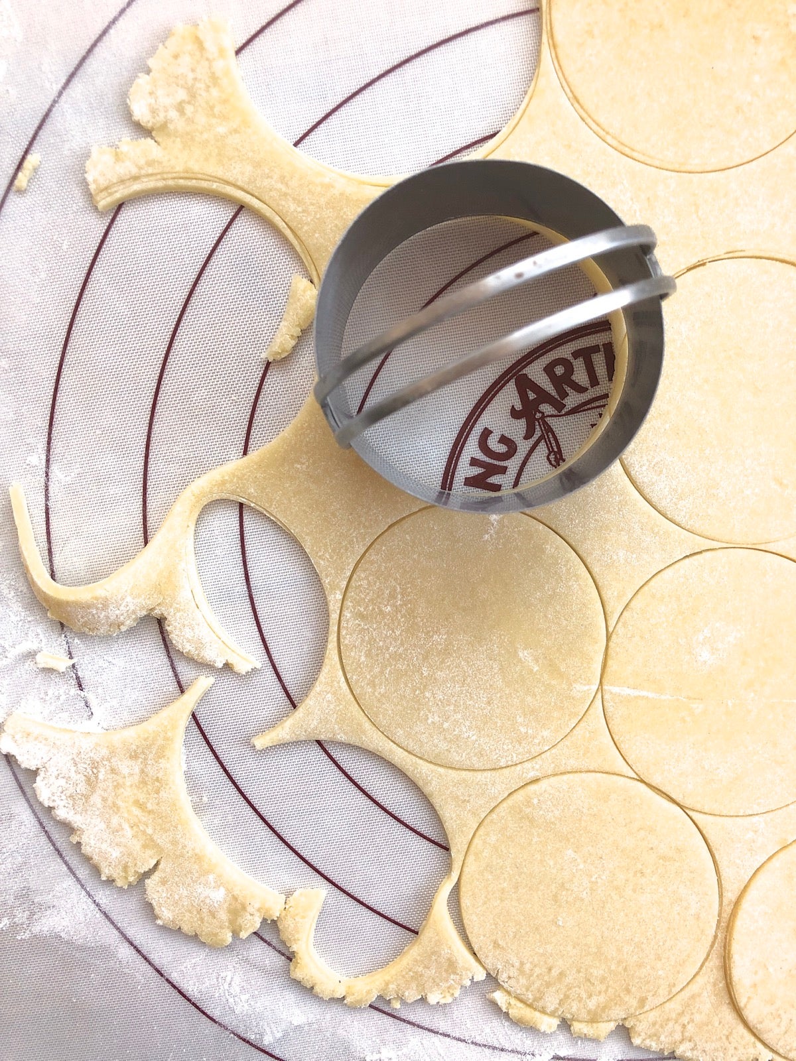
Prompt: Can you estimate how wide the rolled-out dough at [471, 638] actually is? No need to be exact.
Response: 6 centimetres

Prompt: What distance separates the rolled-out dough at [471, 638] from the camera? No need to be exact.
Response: 22 centimetres

